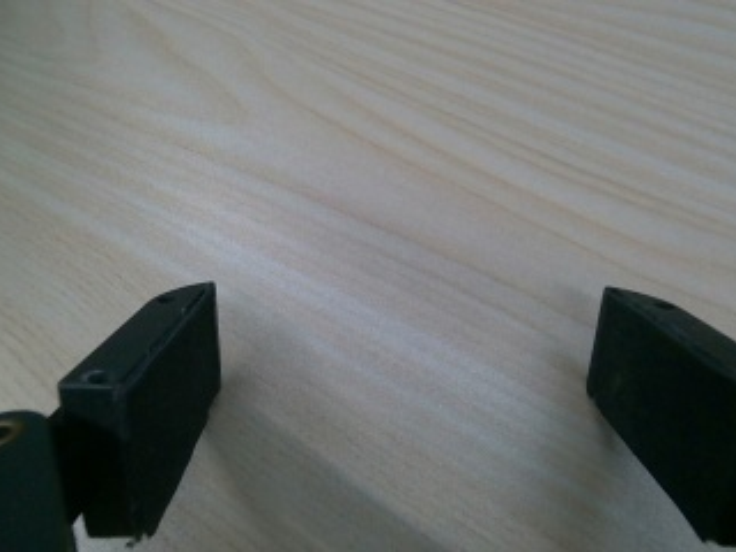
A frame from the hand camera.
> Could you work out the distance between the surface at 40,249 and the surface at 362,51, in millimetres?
I get 107 mm.
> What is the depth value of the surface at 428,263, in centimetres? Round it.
Depth: 12 cm.
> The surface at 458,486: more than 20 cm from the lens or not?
no
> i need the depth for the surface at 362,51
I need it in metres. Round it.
It's about 0.16 m away.
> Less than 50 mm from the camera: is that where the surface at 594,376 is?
no
